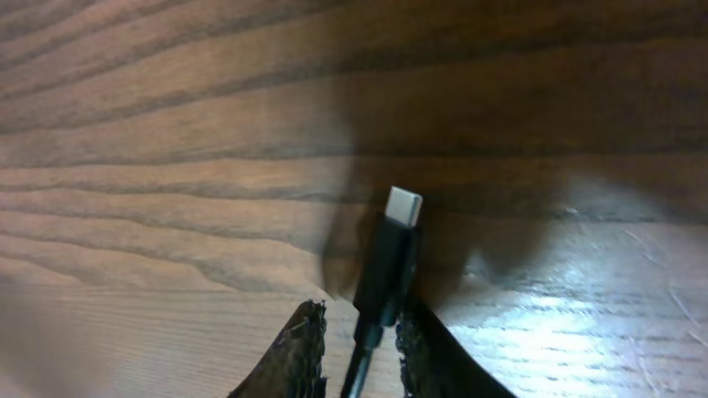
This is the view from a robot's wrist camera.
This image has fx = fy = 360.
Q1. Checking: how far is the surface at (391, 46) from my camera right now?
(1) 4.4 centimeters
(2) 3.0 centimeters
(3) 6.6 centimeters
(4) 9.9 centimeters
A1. (3)

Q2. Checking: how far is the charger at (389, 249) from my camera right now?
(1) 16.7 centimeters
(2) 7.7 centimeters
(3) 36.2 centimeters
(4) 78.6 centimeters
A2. (2)

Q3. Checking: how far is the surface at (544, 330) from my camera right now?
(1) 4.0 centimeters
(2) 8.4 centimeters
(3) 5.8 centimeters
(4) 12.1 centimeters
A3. (2)

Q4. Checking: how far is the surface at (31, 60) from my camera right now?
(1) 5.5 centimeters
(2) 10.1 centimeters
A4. (2)

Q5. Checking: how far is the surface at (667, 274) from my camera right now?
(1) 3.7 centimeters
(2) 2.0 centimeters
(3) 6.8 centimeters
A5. (3)

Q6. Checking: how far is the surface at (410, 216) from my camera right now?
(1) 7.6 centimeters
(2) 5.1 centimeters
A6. (1)

